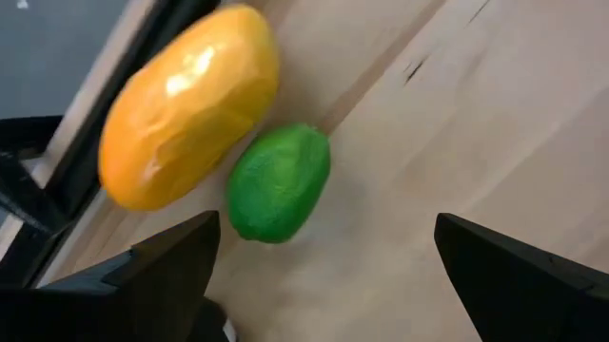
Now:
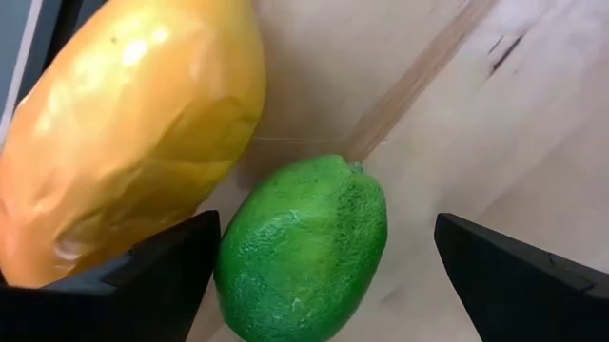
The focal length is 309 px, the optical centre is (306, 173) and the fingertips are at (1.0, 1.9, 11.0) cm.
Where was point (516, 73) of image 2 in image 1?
[421, 80]
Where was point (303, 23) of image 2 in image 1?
[300, 45]
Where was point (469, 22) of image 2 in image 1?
[395, 51]
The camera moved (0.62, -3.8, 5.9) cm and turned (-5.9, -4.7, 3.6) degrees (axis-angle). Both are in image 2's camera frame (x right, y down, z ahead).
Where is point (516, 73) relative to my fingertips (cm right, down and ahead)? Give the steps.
Same point in image 1: (421, 80)
Lens distortion: small
Without the rotation = (421, 80) rotated by (5.9, 4.7, -3.6) degrees = (448, 31)
Parallax in x = 448 - 516 = -68 px
Pixels from centre = 448 - 306 = 142 px
Depth = (focal length × move right - pixels from centre × move ahead) / parallax = (309 × 0.62 - 142 × 5.9) / (-68) = (191.58 - 837.8) / (-68) = -646.22 / (-68) = 9.5 cm
Right of the camera = (x - centre x) × depth / focal length = (516 - 306) × 9.5 / 309 = 6.5 cm
Down from the camera = (y - centre y) × depth / focal length = (73 - 173) × 9.5 / 309 = -3.1 cm
From the fingertips = (right, down, depth) - fingertips = (6.5, -3.1, 9.5) - (1.0, 1.9, 11.0) = (5.5, -5.0, -1.5) cm
Would closing now pinch that exact spot? no
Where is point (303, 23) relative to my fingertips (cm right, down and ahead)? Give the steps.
Same point in image 1: (300, 45)
Lens distortion: small
Without the rotation = (300, 45) rotated by (5.9, 4.7, -3.6) degrees = (316, 6)
Parallax in y = 6 - 23 = -17 px
Pixels from centre = 6 - 173 = -167 px
Depth = (focal length × move down - pixels from centre × move ahead) / parallax = (309 × (-3.8) - (-167) × 5.9) / (-17) = (-1174.2 - (-985.3)) / (-17) = -188.9 / (-17) = 11.1 cm
Right of the camera = (x - centre x) × depth / focal length = (303 - 306) × 11.1 / 309 = -0.1 cm
Down from the camera = (y - centre y) × depth / focal length = (23 - 173) × 11.1 / 309 = -5.4 cm
From the fingertips = (right, down, depth) - fingertips = (-0.1, -5.4, 11.1) - (1.0, 1.9, 11.0) = (-1.1, -7.3, 0.1) cm
Would closing now pinch that exact spot? no
